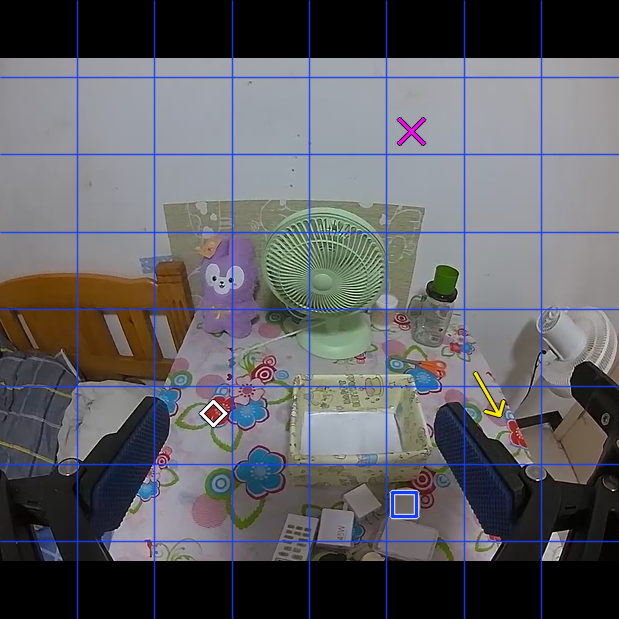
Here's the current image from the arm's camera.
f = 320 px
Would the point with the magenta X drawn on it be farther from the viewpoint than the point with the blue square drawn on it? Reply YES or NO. YES
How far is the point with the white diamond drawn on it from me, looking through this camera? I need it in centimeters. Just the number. 55.3
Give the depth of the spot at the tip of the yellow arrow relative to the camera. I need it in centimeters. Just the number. 54.4
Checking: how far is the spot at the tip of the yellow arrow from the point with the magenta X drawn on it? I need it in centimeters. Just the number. 61.6
